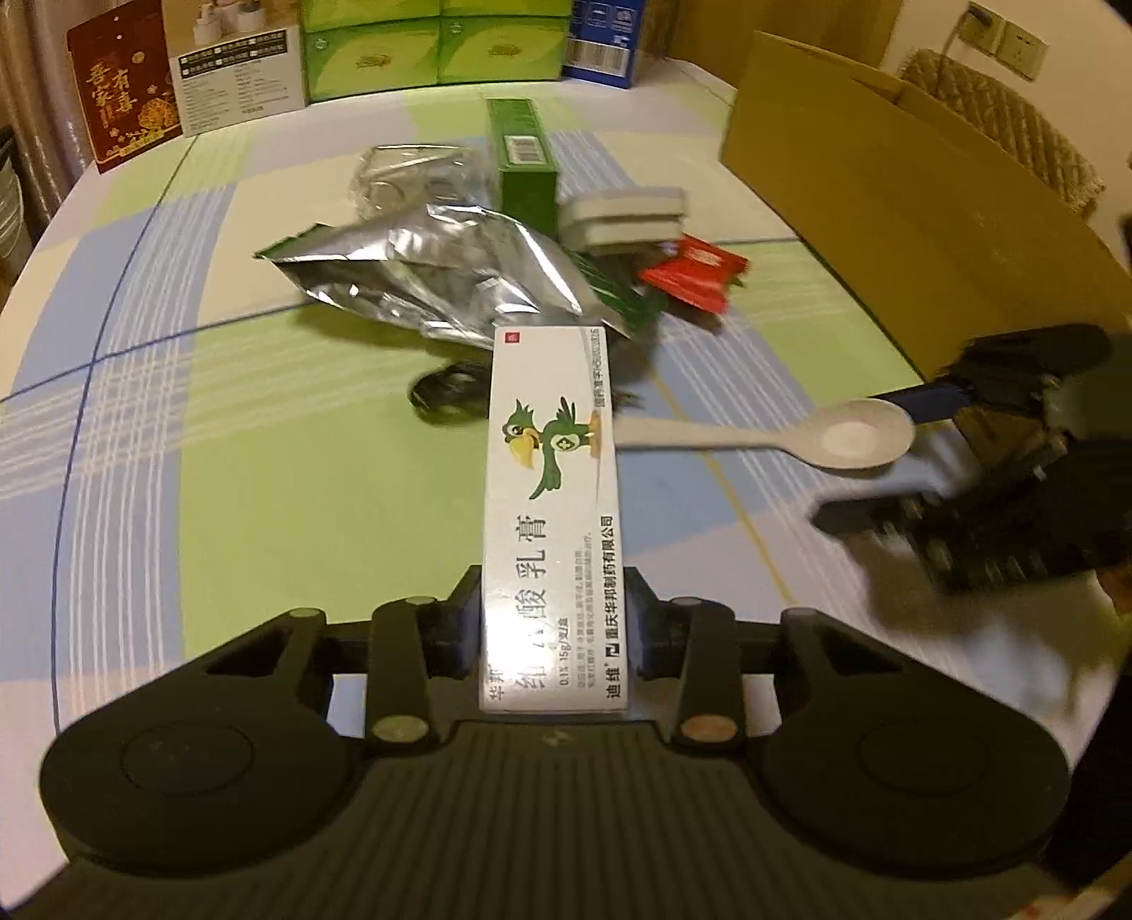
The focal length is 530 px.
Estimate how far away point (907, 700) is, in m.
0.06
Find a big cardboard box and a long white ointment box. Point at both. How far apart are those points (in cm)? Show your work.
Big cardboard box: pixel (906, 192), depth ≈ 23.0 cm
Long white ointment box: pixel (552, 496), depth ≈ 14.8 cm
Offset across the image ≈ 26.0 cm
Depth offset = 23.0 - 14.8 = 8.2 cm
Straight-line distance = √(offset across the image² + depth offset²) = √(26.0² + 8.2²) = 27.3 cm
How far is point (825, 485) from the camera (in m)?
0.21
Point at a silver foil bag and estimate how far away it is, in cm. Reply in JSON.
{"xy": [439, 277], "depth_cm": 21.6}
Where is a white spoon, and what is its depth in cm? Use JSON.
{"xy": [800, 436], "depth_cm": 22.4}
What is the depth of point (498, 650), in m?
0.13
